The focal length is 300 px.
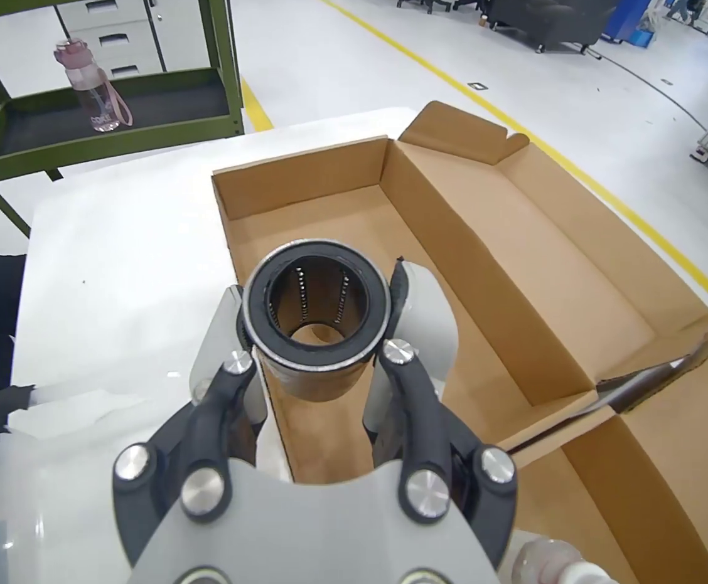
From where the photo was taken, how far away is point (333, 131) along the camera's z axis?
45.9cm

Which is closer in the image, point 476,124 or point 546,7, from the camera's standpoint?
point 476,124

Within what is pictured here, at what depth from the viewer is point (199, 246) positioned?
0.33 meters

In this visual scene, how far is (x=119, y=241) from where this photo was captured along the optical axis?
321mm

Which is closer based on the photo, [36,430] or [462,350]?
[36,430]

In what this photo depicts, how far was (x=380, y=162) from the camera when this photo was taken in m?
0.37

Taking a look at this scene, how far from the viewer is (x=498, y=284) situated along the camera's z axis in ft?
0.87

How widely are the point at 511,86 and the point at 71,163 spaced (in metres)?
2.52

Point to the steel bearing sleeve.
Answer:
[317, 349]

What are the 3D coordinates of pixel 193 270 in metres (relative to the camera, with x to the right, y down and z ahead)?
(-0.175, -0.023, 0.310)

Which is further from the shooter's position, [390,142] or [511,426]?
[390,142]

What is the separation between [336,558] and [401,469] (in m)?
0.02

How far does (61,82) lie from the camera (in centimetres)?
160.7

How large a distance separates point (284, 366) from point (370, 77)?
7.750 feet

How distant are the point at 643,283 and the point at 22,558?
614mm

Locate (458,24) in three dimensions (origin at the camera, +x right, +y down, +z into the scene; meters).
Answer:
(1.023, -2.602, 2.787)

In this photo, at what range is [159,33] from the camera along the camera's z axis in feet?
4.28

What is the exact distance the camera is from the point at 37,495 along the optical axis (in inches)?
7.55
